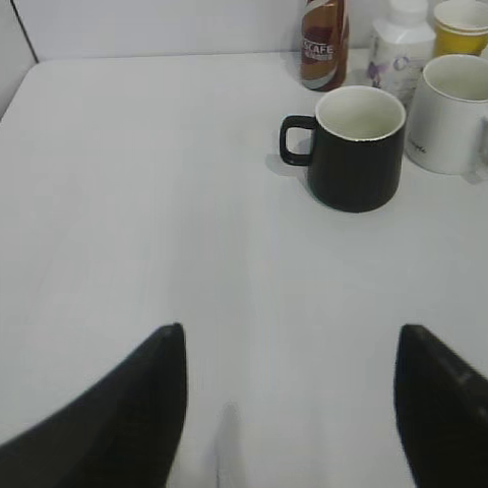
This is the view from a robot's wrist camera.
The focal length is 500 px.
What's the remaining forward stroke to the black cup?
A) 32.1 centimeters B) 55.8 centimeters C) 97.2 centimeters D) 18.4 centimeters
A
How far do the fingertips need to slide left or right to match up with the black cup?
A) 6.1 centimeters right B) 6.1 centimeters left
A
